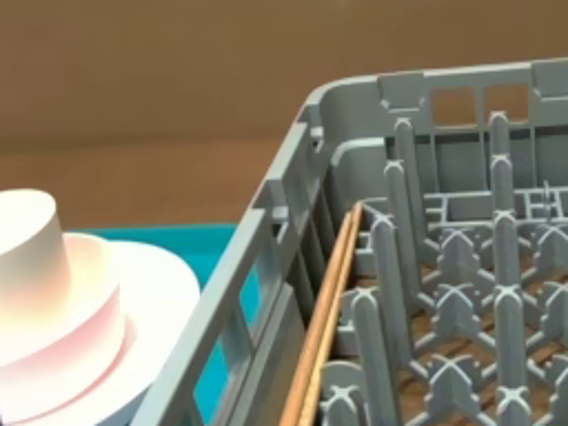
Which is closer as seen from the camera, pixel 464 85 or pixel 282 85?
pixel 464 85

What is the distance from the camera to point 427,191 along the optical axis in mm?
468

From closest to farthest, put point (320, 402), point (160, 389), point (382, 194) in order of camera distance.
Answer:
point (160, 389), point (320, 402), point (382, 194)

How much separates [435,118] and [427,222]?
0.223ft

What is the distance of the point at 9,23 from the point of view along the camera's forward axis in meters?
0.680

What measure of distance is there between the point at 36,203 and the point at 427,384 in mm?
220

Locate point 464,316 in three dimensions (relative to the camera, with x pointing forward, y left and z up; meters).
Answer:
(0.368, -0.094, -0.053)

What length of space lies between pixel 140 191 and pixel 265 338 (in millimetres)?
319

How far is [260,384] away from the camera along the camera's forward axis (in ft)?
1.005

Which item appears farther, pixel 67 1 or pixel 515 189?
pixel 67 1

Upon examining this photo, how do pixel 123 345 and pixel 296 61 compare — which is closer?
pixel 123 345

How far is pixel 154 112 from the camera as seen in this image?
2.249 ft

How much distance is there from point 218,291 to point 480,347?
15.9 cm

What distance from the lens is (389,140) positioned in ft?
1.521

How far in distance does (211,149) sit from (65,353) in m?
0.328

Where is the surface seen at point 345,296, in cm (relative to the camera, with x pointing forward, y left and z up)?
(38.9, -3.4, -4.4)

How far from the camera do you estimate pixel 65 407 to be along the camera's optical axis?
36.4 centimetres

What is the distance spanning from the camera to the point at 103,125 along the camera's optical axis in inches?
27.95

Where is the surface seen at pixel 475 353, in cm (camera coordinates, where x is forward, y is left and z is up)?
(36.3, -9.8, -7.1)

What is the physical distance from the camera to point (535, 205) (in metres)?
0.440

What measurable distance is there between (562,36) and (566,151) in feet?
0.503

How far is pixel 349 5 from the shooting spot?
579mm

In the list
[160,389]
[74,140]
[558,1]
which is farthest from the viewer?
[74,140]
